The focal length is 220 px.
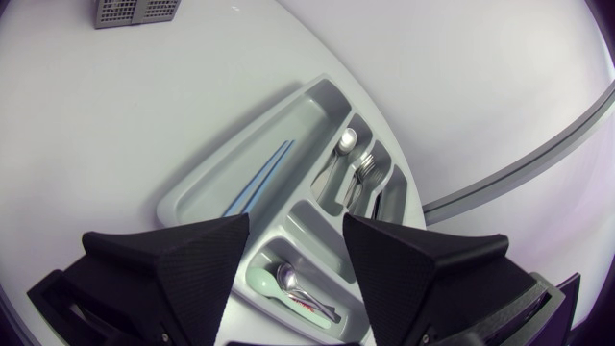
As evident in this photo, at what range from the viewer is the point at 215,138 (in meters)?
0.244

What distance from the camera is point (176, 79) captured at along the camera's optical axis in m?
0.238

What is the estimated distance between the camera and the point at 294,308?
20.2 cm

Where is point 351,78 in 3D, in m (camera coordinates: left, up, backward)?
(-0.164, 0.261, -0.635)

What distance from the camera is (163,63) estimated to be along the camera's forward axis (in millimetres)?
232

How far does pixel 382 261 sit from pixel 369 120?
1.787ft

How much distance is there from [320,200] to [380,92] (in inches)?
20.73

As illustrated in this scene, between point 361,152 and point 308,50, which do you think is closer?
point 361,152

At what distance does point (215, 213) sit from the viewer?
20.4 cm

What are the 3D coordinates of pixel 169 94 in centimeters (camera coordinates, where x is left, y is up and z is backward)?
(15.8, 8.2, -22.5)

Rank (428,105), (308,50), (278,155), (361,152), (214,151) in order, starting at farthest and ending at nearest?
(428,105), (308,50), (361,152), (278,155), (214,151)

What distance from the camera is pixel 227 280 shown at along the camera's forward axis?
0.086 metres

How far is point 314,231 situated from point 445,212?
1.670ft

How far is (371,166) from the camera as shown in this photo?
1.378 feet

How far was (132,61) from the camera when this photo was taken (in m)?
0.200

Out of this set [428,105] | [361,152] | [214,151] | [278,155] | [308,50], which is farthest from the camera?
[428,105]

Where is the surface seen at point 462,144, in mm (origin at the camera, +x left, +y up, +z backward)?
(-593, 63, -628)

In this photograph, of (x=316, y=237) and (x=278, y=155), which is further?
(x=278, y=155)

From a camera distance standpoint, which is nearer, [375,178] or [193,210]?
[193,210]

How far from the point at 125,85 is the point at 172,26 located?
15.7 cm

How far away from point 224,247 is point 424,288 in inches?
2.93

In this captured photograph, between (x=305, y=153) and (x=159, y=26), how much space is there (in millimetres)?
321

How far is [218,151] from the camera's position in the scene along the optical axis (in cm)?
19.2
